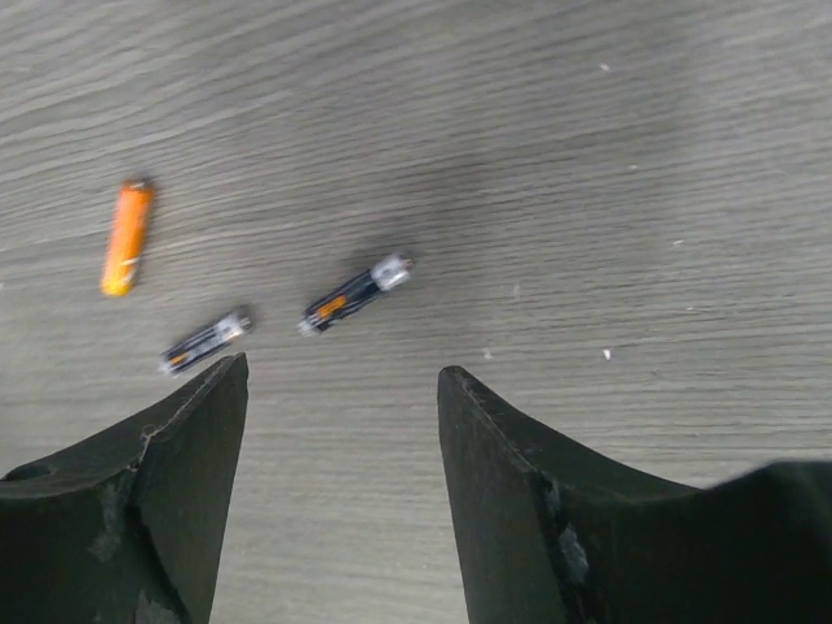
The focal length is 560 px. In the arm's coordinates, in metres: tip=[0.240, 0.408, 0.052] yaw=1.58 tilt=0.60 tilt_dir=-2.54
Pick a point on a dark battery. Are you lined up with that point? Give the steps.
Dark battery: pixel (388, 273)
Going straight down, the gripper lands at: (385, 322)
Offset right in the image ≈ 0.003 m
Offset up in the image ≈ 0.020 m
Image right, in the arm's axes = (cos(yaw), sin(yaw)) = (cos(1.58), sin(1.58)) = (-0.009, 1.000)
Image up, in the arm's axes = (-sin(yaw), cos(yaw)) = (-1.000, -0.009)
Move = offset right × image right + offset up × image up = 0.003 × (-0.009, 1.000) + 0.020 × (-1.000, -0.009) = (-0.020, 0.003) m
Goal = tip + move = (0.240, 0.408) + (-0.020, 0.003) = (0.220, 0.411) m
Distance to move = √((-0.020)² + 0.003²) = 0.02022 m
Lined up (within 0.02 m)? 0.02022 ≥ 0.02, so no
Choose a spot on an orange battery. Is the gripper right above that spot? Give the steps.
Orange battery: pixel (135, 194)
Going straight down, the gripper lands at: (385, 322)
Offset right in the image ≈ -0.084 m
Offset up in the image ≈ 0.038 m
Image right, in the arm's axes = (cos(yaw), sin(yaw)) = (cos(1.58), sin(1.58)) = (-0.009, 1.000)
Image up, in the arm's axes = (-sin(yaw), cos(yaw)) = (-1.000, -0.009)
Move = offset right × image right + offset up × image up = -0.084 × (-0.009, 1.000) + 0.038 × (-1.000, -0.009) = (-0.037, -0.084) m
Goal = tip + move = (0.240, 0.408) + (-0.037, -0.084) = (0.203, 0.324) m
Distance to move = √((-0.037)² + (-0.084)²) = 0.092 m
Lined up (within 0.02 m)? 0.092 ≥ 0.02, so no
